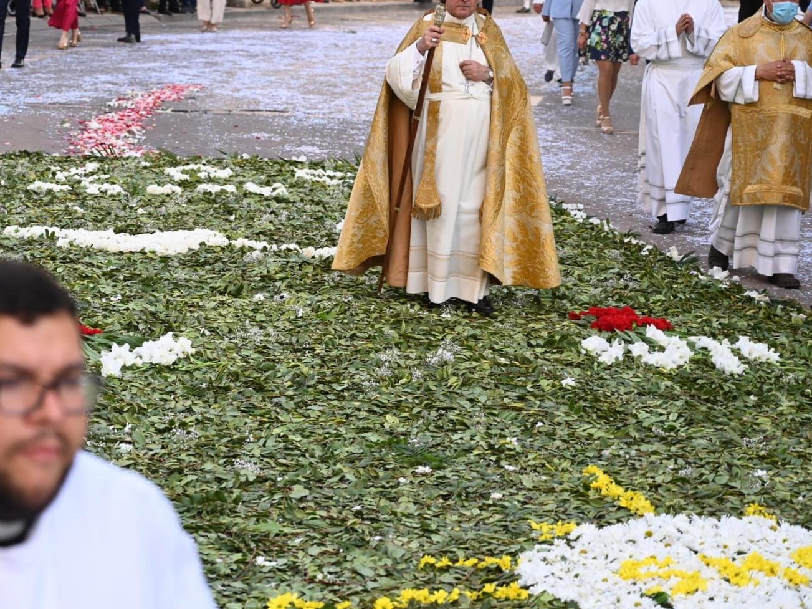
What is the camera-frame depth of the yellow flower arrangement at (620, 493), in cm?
665.2
